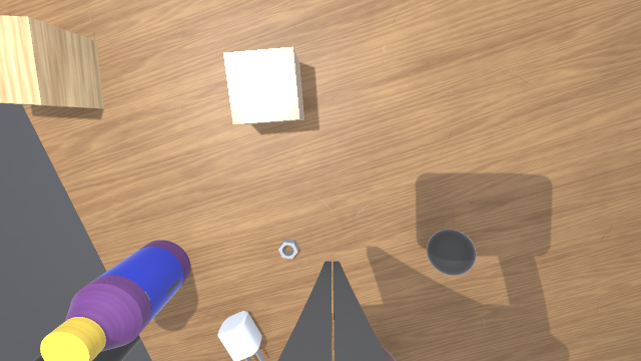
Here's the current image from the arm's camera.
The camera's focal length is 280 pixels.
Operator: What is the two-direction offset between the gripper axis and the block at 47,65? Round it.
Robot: About 0.20 m left and 0.12 m up.
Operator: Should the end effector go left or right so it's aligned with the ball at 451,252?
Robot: My answer: right.
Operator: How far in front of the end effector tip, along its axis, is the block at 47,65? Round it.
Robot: About 0.06 m, forward only.
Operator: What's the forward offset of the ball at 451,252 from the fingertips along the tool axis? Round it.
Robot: It's 0.08 m.
